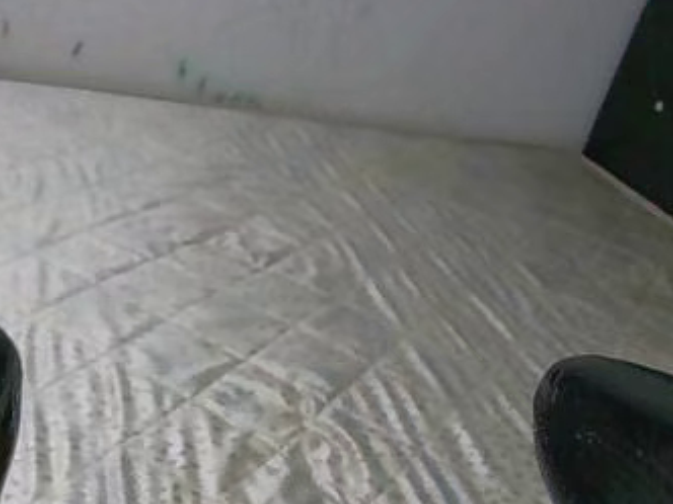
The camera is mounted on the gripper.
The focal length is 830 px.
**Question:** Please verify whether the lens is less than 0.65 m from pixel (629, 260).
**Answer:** no

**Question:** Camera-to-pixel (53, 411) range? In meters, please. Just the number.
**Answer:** 0.66

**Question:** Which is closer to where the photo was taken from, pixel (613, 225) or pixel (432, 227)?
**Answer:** pixel (432, 227)

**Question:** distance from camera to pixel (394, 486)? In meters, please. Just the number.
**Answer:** 0.69

